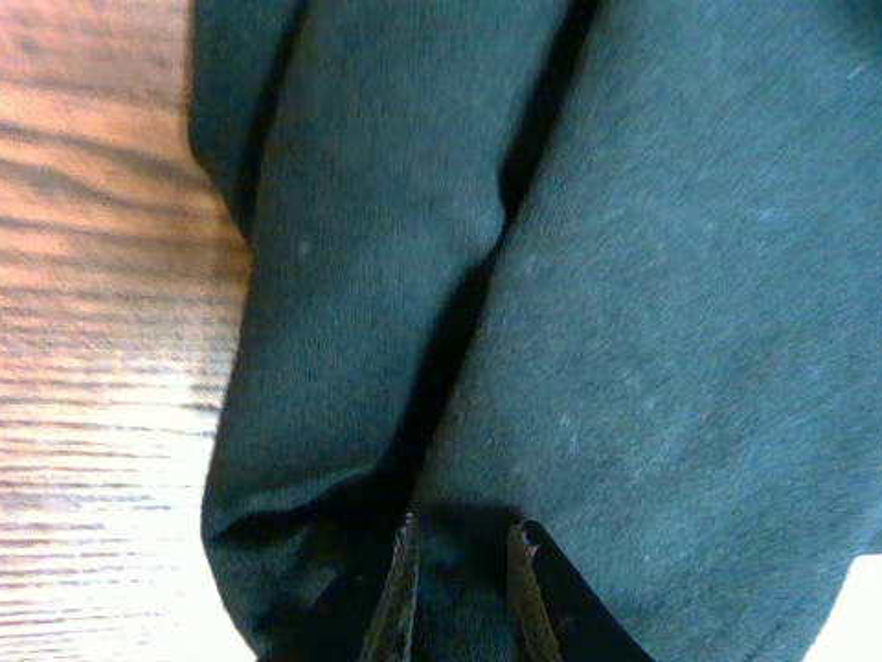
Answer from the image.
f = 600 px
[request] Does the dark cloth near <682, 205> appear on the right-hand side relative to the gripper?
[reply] Yes
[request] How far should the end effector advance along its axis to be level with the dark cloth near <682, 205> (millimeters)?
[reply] 30mm or so.
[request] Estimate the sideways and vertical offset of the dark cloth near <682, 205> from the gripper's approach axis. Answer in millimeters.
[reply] Go 38mm to the right and 47mm up.
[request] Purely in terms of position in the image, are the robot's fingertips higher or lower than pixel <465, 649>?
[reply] In the image, the robot's fingertips appear higher than pixel <465, 649>.
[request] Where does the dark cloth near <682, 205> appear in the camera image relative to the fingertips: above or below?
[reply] The dark cloth near <682, 205> appears above the fingertips in the camera image.
